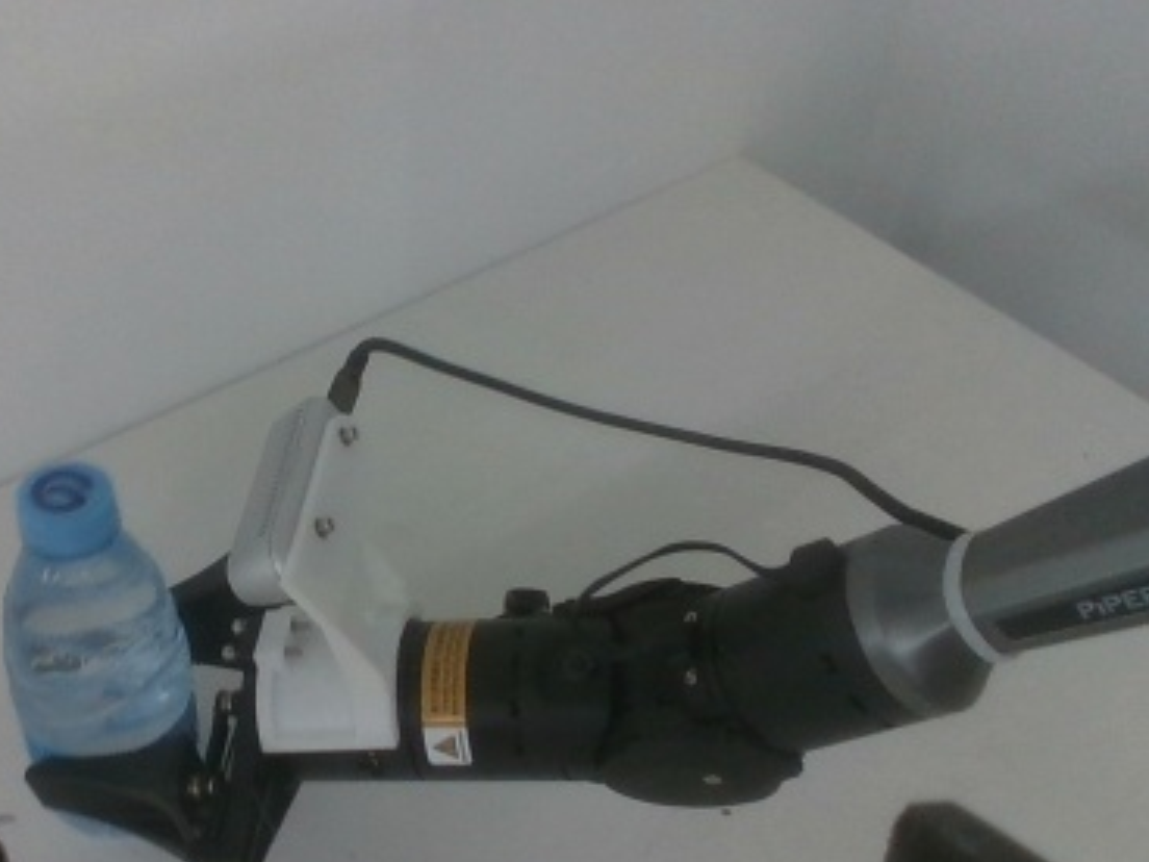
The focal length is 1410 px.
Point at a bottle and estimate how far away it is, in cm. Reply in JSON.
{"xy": [101, 669], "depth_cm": 46.1}
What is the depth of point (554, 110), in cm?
79.6
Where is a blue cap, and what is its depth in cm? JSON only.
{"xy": [67, 507], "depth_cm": 44.7}
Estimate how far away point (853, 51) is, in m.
0.943
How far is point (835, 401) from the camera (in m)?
0.755
